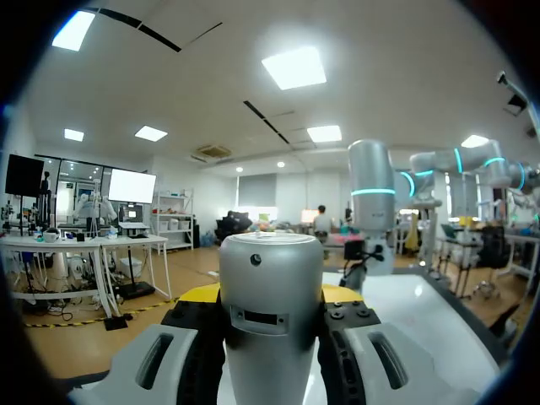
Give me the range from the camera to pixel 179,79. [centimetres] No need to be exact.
155 centimetres
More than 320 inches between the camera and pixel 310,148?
no
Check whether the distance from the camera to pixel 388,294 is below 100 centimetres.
yes
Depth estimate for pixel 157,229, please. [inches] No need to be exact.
143 inches
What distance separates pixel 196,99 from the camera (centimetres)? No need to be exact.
205 centimetres
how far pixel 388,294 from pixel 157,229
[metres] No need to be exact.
4.49 metres
